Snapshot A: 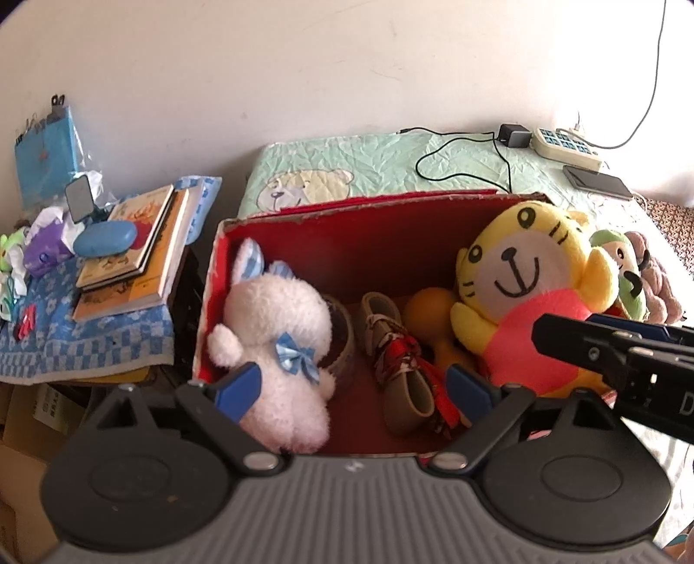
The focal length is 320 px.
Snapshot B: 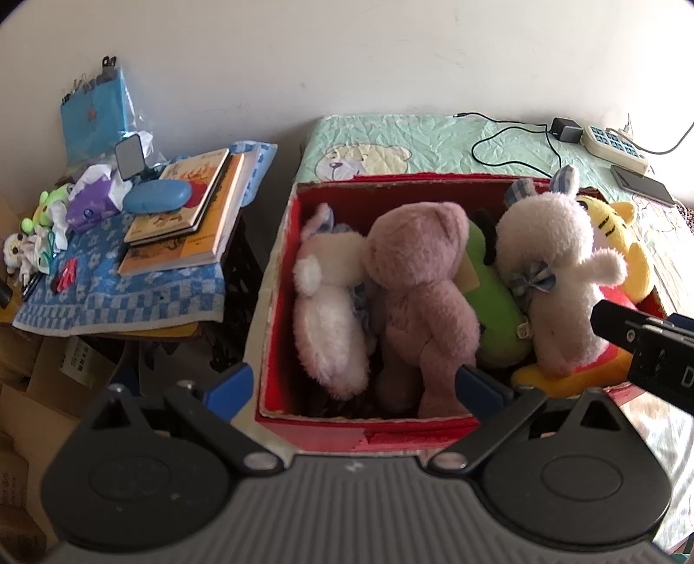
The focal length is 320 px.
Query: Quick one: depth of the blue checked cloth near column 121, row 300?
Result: 15.2 inches
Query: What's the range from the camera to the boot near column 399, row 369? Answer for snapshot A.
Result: 9.8 inches
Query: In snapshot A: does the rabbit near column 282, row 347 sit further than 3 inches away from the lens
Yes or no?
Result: Yes
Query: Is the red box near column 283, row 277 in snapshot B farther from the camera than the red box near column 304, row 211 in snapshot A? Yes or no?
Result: No
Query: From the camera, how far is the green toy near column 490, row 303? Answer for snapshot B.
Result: 8.3 inches
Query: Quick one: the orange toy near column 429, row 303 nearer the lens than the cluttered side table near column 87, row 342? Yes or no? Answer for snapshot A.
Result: Yes
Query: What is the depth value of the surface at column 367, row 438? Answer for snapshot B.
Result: 6.4 inches
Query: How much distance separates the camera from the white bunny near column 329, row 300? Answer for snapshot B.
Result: 8.0 inches
